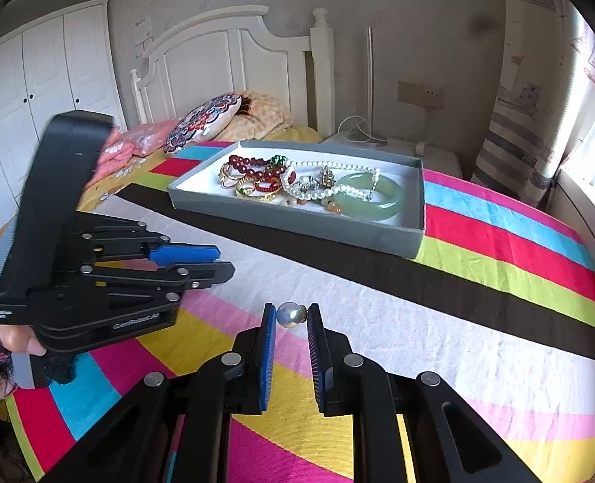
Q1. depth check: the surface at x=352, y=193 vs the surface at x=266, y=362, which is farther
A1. the surface at x=352, y=193

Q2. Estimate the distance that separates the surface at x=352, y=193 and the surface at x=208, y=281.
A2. 17.0cm

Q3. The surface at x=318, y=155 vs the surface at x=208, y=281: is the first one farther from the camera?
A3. yes

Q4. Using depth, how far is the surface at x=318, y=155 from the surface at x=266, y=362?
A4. 32.8cm

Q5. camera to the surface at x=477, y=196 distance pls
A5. 28.8cm

